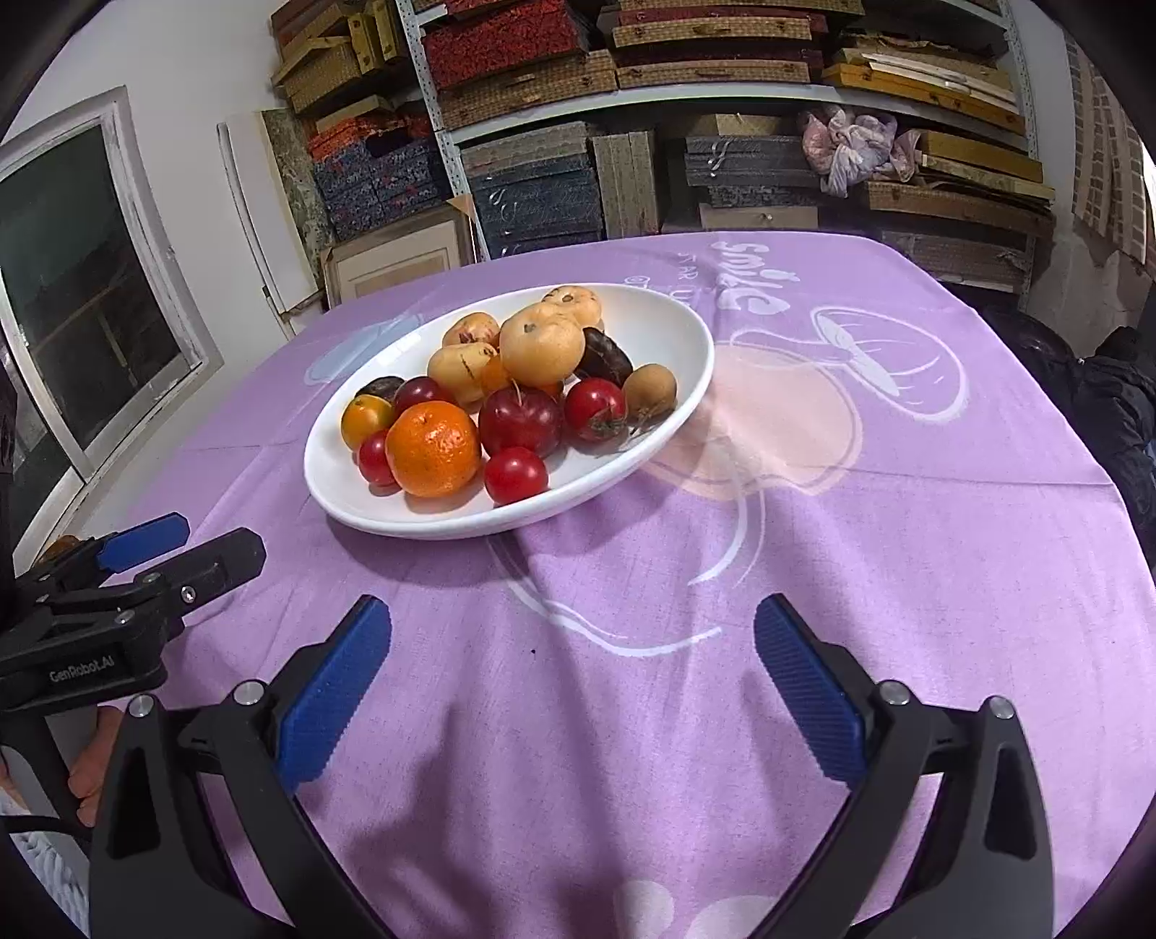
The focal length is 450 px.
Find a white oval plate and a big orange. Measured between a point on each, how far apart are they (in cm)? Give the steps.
White oval plate: pixel (665, 326), depth ≈ 27.3 cm
Big orange: pixel (432, 448), depth ≈ 19.6 cm
Offset in the image plane ≈ 15.1 cm
Depth offset = 27.3 − 19.6 = 7.7 cm
Straight-line distance = √(offset in the image plane² + depth offset²) = √(15.1² + 7.7²) = 16.9 cm
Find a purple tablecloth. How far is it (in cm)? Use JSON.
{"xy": [904, 521], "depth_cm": 16.0}
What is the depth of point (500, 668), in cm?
15.6
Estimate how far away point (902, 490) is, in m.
0.172
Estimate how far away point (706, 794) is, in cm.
10.8
